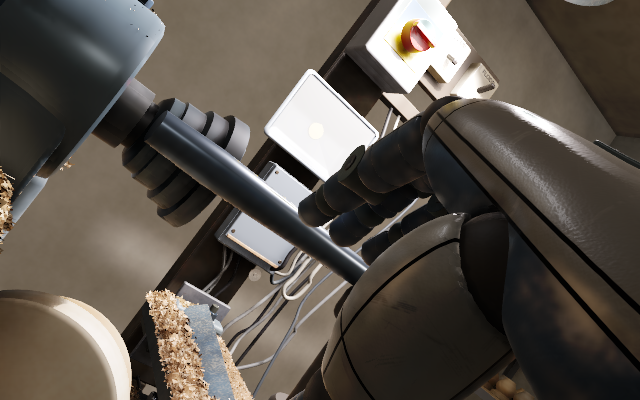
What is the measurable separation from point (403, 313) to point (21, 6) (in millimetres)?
221

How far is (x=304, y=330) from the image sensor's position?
241.0 cm

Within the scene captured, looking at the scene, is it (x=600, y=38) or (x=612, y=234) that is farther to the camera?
(x=600, y=38)

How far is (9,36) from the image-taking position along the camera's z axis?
0.690ft

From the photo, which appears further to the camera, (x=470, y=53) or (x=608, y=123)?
(x=608, y=123)

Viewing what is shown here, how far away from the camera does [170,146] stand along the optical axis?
22.2 centimetres

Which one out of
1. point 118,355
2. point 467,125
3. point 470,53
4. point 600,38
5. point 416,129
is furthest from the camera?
point 600,38

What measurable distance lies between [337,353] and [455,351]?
0.080 feet

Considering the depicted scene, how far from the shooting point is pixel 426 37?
2.111 feet

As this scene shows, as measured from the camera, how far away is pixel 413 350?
8.2 cm

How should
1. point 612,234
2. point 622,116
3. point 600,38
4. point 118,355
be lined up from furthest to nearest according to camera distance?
point 622,116, point 600,38, point 118,355, point 612,234

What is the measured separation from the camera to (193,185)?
0.279 metres

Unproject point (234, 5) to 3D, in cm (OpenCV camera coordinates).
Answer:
(-34.2, -77.9, 191.9)

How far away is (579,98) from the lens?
283.5 cm

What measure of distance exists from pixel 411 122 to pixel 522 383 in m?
2.849

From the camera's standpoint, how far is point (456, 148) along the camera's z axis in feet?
0.337

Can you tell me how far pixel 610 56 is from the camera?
8.101 feet

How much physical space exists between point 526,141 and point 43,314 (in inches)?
9.21

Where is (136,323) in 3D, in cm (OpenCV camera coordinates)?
(-26.0, 17.5, 67.9)

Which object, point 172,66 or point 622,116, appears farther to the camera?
point 622,116

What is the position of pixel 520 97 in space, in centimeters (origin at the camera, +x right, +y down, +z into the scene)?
(110.7, -56.6, 264.5)

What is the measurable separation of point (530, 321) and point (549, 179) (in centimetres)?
2.4

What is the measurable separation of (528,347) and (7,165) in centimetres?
23.7
